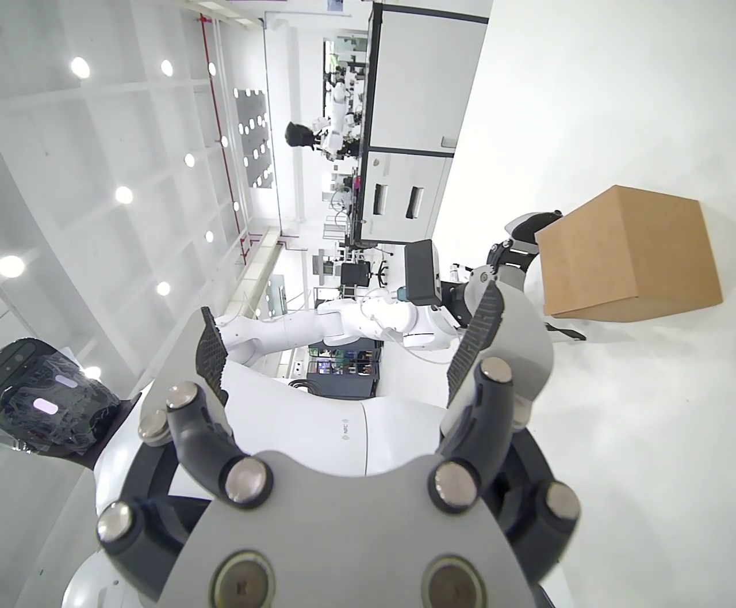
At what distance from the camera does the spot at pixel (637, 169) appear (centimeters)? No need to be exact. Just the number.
23

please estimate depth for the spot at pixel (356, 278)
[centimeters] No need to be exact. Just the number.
464

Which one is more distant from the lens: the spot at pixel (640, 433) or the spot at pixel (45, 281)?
spot at pixel (45, 281)

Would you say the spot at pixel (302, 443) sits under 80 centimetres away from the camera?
Yes

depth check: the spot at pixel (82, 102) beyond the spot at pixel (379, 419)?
Yes

